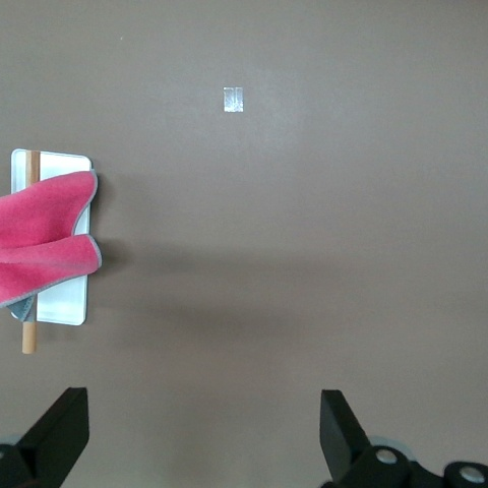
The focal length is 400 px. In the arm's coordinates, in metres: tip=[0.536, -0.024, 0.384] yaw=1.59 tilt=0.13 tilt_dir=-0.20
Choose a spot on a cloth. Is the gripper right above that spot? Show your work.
Cloth: at (11, 246)
Where the gripper would land: (231, 233)
Gap right in the image ≈ -0.235 m
Gap up in the image ≈ 0.013 m (measured in the arm's xy plane; from this camera angle, the point appears below the landing spot)
Image right, in the arm's axes = (cos(yaw), sin(yaw)) = (cos(1.59), sin(1.59)) = (-0.019, 1.000)
Image up, in the arm's axes = (-sin(yaw), cos(yaw)) = (-1.000, -0.019)
Move = gap right * image right + gap up * image up = -0.235 * (-0.019, 1.000) + 0.013 * (-1.000, -0.019) = (-0.009, -0.235) m
Goal = tip + move = (0.536, -0.024) + (-0.009, -0.235) = (0.527, -0.259) m
Distance to move = sqrt((-0.009)^2 + (-0.235)^2) = 0.235 m
Lined up (within 0.02 m)? 0.235 >= 0.02, so no
